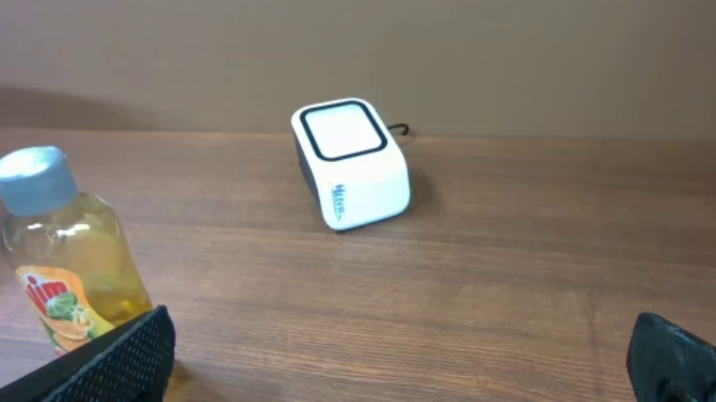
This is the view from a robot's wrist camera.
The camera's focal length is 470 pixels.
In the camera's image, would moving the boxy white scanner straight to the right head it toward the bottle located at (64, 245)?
no
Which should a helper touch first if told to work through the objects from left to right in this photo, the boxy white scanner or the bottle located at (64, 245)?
the bottle
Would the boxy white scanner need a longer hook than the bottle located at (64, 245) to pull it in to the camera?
yes
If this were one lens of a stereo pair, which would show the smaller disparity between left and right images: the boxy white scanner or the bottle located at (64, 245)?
the boxy white scanner
